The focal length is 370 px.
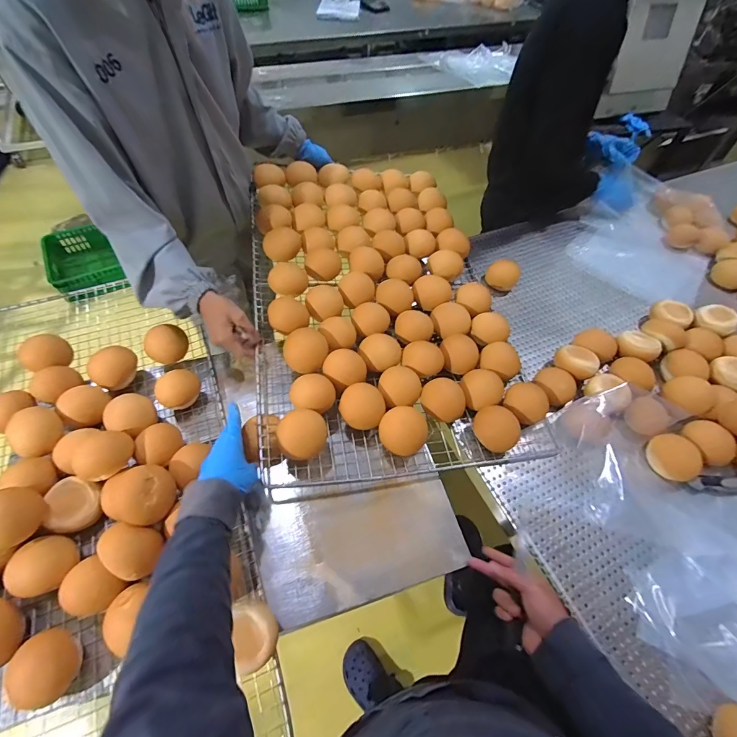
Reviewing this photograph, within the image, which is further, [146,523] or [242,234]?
[242,234]

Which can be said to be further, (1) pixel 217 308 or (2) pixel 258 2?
(2) pixel 258 2

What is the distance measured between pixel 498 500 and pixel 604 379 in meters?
0.33

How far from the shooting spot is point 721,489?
2.085 ft

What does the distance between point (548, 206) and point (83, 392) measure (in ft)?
4.04

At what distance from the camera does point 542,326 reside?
874mm

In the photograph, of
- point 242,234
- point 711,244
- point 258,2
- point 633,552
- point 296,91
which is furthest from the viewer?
point 258,2

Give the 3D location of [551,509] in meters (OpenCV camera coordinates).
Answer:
(0.303, 0.236, 0.620)

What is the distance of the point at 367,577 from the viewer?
1.837 feet

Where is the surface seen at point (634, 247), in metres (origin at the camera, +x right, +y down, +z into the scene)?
(0.731, -0.332, 1.054)

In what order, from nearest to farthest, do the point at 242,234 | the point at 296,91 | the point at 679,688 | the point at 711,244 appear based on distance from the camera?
the point at 679,688 < the point at 242,234 < the point at 711,244 < the point at 296,91

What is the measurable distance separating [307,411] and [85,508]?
35.2 cm

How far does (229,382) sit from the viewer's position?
0.71 m

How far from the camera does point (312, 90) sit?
57.89 inches

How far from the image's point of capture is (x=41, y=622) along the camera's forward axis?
485 mm

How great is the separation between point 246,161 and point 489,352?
72.0 centimetres

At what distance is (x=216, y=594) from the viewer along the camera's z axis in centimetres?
35.6

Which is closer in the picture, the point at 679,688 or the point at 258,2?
the point at 679,688

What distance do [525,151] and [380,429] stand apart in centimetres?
90.9

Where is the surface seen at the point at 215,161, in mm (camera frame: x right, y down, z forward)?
(-323, -434, 777)

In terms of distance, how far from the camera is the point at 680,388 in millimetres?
717

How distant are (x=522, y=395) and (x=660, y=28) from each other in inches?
61.48

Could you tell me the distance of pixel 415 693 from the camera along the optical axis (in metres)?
0.49
